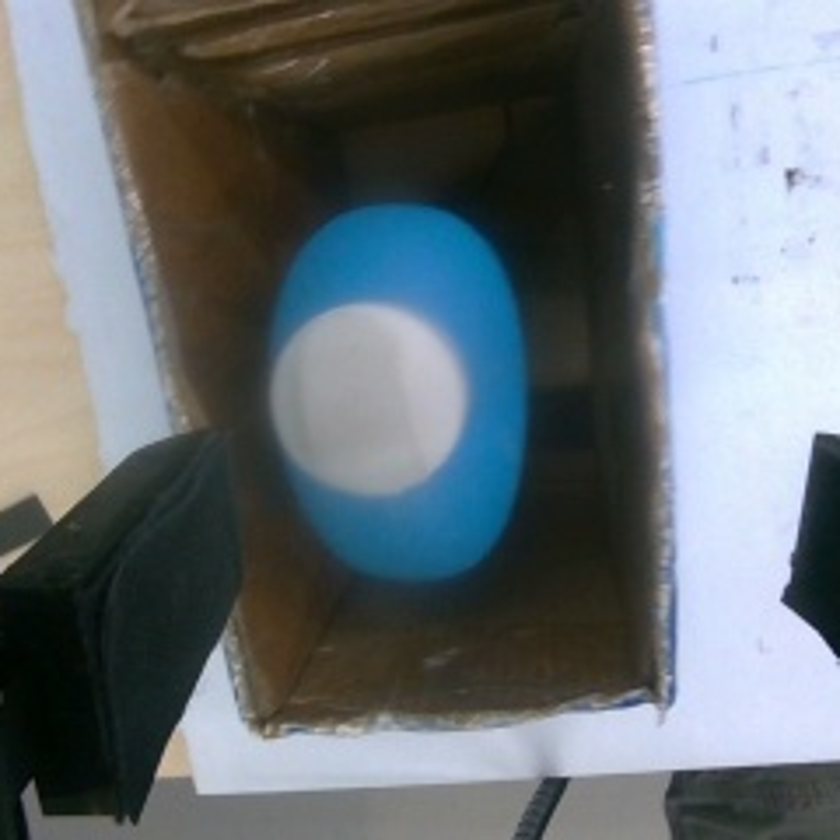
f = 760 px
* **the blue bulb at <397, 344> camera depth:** 12 centimeters.
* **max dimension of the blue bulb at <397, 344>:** 8 centimeters.
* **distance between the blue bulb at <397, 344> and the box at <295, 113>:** 15 centimeters.
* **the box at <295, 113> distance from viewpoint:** 24 centimeters.
